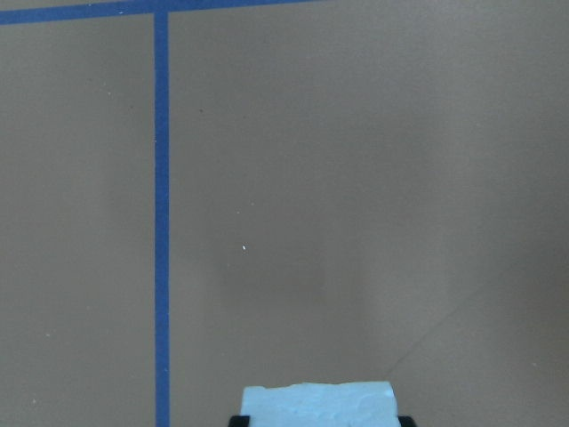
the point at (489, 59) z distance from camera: 10.1 inches
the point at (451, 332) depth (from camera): 10.2 inches
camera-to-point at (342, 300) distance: 10.5 inches
